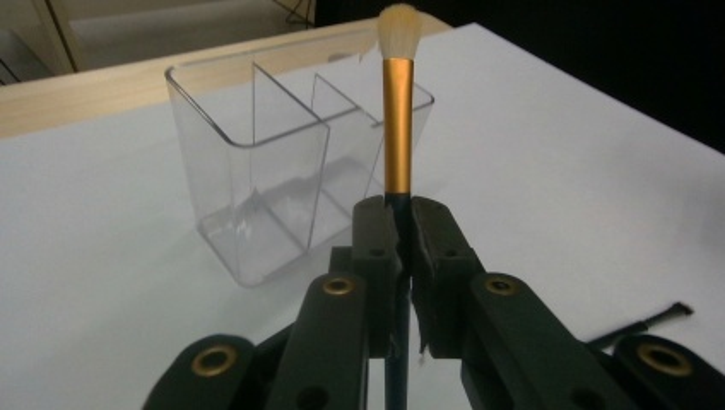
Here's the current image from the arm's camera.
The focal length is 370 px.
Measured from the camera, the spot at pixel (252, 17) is 179.6 centimetres away.
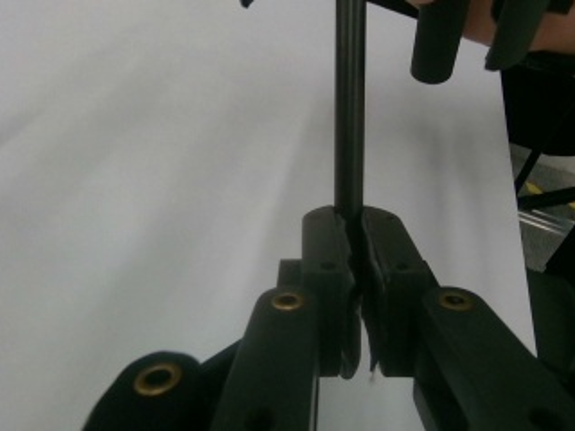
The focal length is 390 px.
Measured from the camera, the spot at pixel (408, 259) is 7.8 centimetres away.
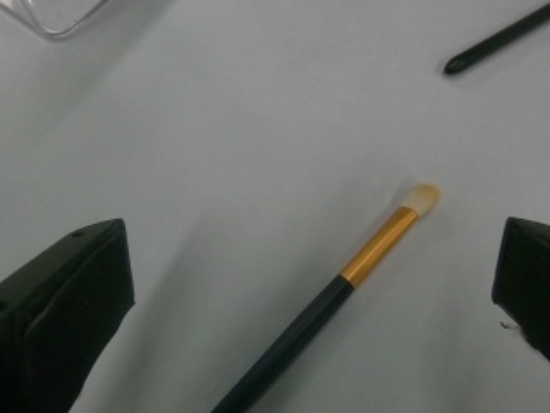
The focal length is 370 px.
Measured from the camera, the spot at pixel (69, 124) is 13.7 centimetres away.
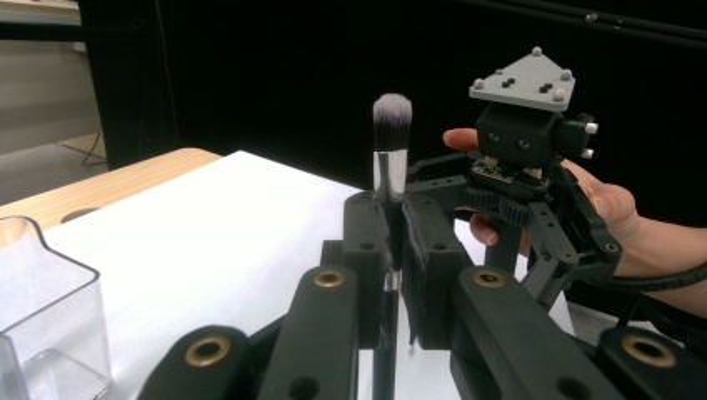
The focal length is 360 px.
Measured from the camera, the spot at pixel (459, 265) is 7.7 centimetres away.
